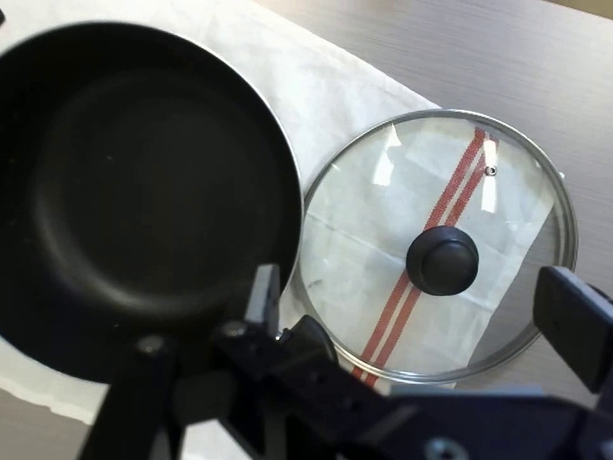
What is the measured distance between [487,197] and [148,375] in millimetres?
370

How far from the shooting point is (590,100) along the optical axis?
392mm

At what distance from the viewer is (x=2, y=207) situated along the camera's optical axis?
38.1 cm

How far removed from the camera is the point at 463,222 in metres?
0.414

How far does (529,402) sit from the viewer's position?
96mm

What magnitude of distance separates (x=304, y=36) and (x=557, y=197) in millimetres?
258

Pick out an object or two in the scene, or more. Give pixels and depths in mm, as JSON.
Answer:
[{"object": "whole lid", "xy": [380, 191], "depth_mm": 412}]

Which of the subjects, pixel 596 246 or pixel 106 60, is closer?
pixel 106 60

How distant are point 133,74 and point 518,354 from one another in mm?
415

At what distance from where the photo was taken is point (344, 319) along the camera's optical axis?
0.438 meters

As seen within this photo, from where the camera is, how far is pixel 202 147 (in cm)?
40.7

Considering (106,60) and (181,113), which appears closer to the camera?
(106,60)

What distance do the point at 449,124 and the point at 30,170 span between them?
356 millimetres

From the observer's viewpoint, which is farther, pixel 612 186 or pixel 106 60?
pixel 612 186

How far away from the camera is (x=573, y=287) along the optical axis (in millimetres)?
140

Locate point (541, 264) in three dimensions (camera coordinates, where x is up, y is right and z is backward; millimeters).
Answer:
(-31, 213, -419)

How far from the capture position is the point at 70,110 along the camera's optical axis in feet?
1.278

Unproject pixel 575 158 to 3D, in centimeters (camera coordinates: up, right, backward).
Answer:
(6.2, 23.3, -40.1)
